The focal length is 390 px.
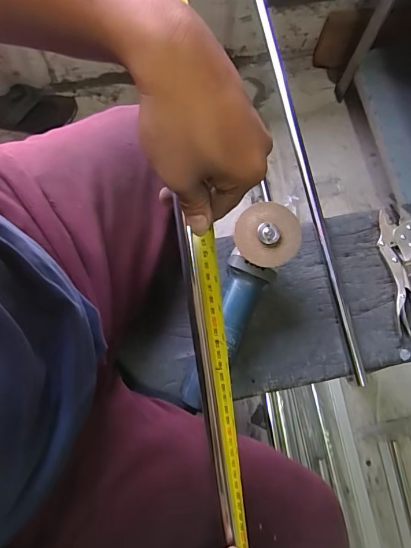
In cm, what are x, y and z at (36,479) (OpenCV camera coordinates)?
(-13.6, 16.6, 31.3)

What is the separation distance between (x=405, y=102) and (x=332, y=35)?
0.269 metres

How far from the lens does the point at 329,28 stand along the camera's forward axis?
1.051m

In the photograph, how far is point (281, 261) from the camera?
521 mm

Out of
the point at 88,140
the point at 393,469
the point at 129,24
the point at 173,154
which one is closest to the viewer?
the point at 129,24

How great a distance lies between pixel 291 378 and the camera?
570 millimetres

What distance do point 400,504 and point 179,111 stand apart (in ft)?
3.341

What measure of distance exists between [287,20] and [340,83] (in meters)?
0.215

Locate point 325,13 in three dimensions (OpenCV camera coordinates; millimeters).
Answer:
(310, -671, 1016)

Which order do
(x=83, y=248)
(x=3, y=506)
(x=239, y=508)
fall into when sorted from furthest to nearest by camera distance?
(x=83, y=248)
(x=239, y=508)
(x=3, y=506)

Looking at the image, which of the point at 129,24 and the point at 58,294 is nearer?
the point at 129,24

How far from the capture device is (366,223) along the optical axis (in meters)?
0.628

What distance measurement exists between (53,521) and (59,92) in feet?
3.635

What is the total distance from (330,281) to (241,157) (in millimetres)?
396

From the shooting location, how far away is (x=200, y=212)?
31.5 centimetres

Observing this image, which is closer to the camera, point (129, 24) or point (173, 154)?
point (129, 24)

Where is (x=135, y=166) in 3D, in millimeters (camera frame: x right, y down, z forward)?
(-92, -141, 520)

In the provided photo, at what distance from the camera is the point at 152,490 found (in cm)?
37.4

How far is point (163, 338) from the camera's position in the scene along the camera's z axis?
591 mm

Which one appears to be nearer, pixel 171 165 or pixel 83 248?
pixel 171 165

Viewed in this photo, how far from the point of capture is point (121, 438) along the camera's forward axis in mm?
404

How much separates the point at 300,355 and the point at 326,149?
28.56 inches

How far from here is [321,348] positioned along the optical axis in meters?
0.582
